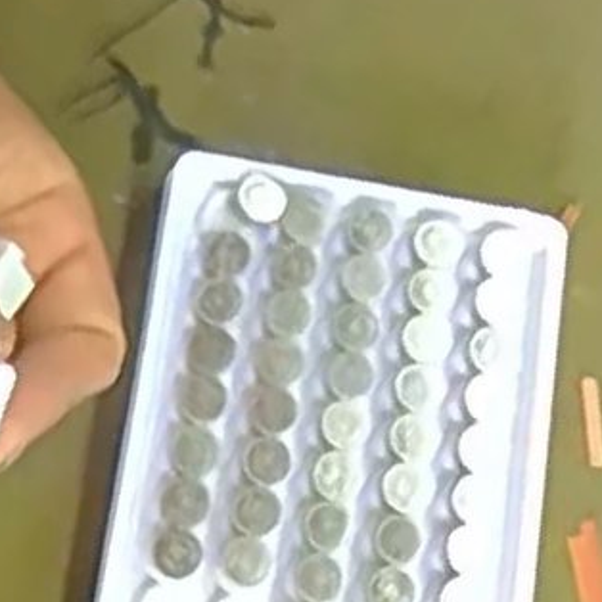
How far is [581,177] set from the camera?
0.37m

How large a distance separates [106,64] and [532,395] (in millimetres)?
132

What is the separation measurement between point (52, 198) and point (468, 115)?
4.69 inches

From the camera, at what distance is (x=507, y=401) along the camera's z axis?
0.33m

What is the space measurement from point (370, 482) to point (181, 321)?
5.7cm

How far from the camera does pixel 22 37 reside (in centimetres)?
35.5

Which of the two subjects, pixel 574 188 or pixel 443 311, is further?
pixel 574 188

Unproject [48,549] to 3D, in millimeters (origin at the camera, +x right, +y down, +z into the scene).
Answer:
(-58, 57, 322)

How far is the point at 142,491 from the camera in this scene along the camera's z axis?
0.32 m

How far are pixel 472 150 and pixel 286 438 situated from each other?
0.324ft

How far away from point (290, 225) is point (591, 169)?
0.09 metres

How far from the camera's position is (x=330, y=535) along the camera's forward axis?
313 millimetres

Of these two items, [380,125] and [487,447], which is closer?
[487,447]

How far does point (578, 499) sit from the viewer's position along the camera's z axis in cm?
34.5

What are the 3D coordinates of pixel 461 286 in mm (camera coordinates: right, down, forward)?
(37, -3, 338)

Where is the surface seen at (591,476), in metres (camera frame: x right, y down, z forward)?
(0.069, 0.042, 0.346)

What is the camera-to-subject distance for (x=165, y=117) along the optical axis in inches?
13.98

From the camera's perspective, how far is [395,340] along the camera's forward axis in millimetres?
331

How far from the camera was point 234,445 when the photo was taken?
0.32 m

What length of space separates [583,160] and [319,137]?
0.07 metres
